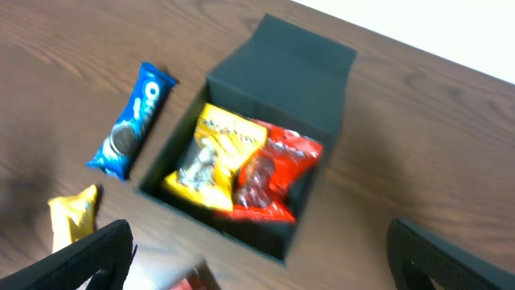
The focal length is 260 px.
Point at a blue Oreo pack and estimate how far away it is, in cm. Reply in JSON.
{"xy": [113, 159], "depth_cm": 35.8}
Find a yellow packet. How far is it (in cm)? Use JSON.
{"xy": [229, 136], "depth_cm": 36.9}
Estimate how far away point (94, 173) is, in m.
0.387
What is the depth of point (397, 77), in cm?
50.2
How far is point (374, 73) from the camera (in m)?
0.501
